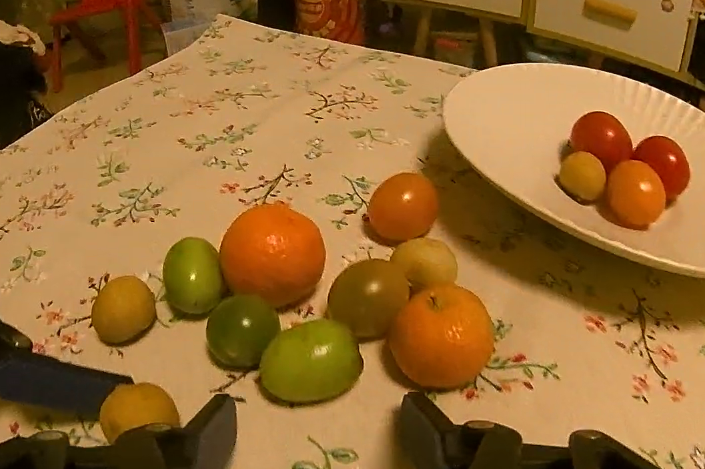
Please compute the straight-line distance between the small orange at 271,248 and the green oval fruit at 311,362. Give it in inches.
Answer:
Roughly 1.9 in.
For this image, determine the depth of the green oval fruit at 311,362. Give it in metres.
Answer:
Roughly 0.160 m.
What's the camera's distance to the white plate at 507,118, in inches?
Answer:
Roughly 10.3 in.
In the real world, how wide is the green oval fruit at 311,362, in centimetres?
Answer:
Roughly 3.5 cm.
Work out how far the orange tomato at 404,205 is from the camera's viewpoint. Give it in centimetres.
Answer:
Roughly 21.5 cm.
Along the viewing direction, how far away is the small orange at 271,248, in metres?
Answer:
Roughly 0.184 m.
